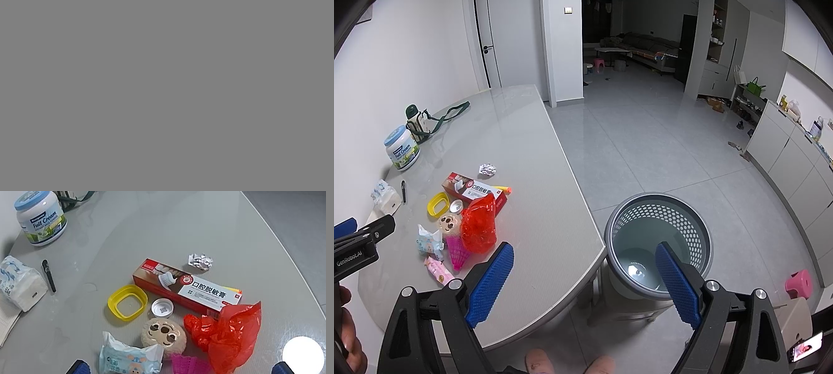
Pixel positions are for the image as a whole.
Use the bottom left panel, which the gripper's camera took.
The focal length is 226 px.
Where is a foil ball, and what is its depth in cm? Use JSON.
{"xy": [200, 261], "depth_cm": 46.2}
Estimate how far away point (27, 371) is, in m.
0.36
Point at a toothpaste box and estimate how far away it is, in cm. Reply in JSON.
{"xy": [187, 287], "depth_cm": 40.6}
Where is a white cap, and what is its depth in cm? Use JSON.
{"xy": [163, 308], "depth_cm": 42.3}
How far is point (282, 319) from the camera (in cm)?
39.4
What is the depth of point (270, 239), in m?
0.53
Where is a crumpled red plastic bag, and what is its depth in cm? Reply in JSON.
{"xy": [227, 339], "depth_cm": 28.5}
